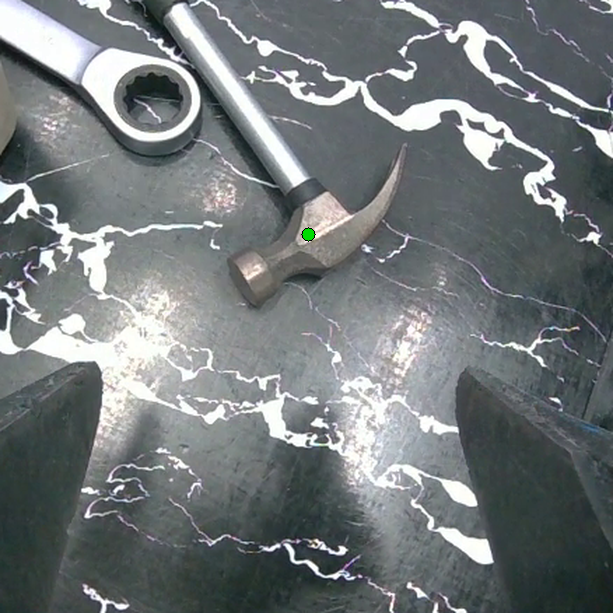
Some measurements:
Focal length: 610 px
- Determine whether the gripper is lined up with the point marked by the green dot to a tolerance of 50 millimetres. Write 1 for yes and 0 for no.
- 1
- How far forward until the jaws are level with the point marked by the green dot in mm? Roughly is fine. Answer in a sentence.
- The forward distance from the fingertips along the approach axis to the point marked by the green dot is 74 millimetres.
